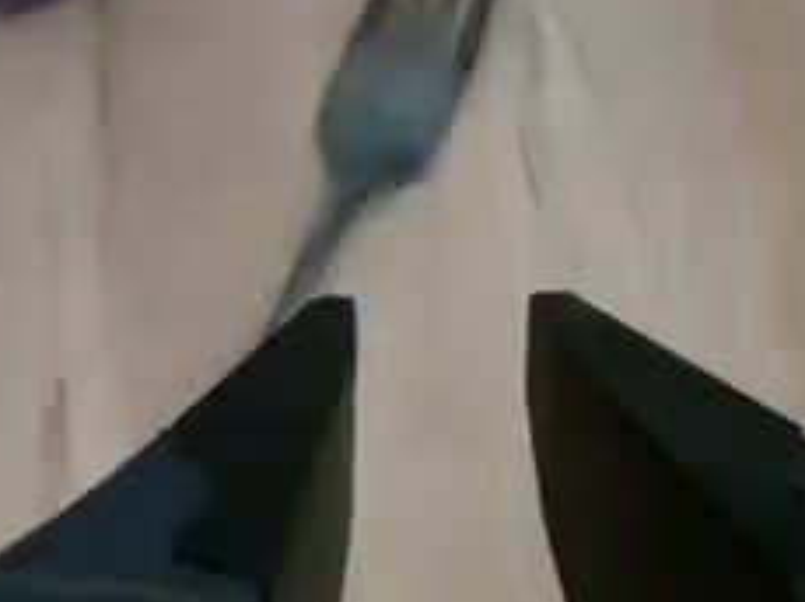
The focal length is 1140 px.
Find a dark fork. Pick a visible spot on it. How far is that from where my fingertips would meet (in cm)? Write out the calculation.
Where the fingertips would meet: pixel (454, 350), depth ≈ 11.0 cm
Dark fork: pixel (421, 29), depth ≈ 23.1 cm
Forward = object depth − fingertip depth = 23.1 − 11.0 = 12.1 cm
Right of the fingertips ≈ 0.5 cm
Down from the fingertips ≈ -4.4 cm
Straight-line distance = √(forward² + right² + down²) = √(12.1² + 0.5² + (-4.4)²) = 12.9 cm
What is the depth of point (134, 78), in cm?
23.3
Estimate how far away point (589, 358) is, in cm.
8.8
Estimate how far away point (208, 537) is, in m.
0.061
